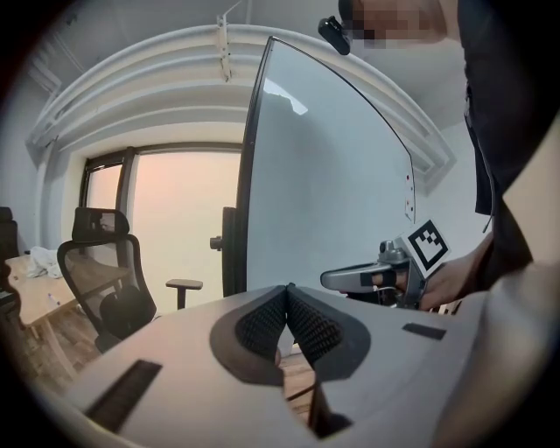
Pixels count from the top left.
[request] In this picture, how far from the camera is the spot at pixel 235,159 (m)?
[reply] 1.090 metres
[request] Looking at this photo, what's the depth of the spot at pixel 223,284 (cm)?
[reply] 18.9 centimetres
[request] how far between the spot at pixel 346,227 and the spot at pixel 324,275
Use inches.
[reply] 7.9 inches
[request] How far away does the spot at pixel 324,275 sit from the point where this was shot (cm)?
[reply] 18.9 centimetres
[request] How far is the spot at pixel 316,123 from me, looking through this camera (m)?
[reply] 0.279 metres
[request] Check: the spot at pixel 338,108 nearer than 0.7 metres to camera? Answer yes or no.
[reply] yes
